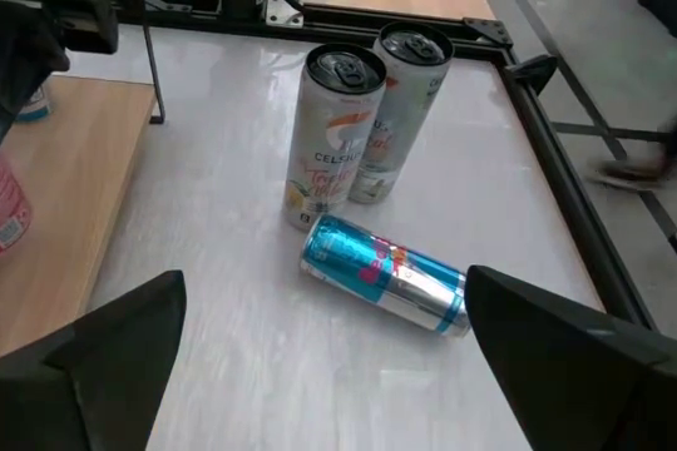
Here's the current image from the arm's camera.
Relative to the end effector, the silver can located at (413, 48) falls on the right.
From the hand camera's perspective, the silver can located at (413, 48) is offset from the gripper centerline by 7 centimeters up.
In the pointing direction, the distance still to close between the jaws and the silver can located at (413, 48) is 22 centimeters.
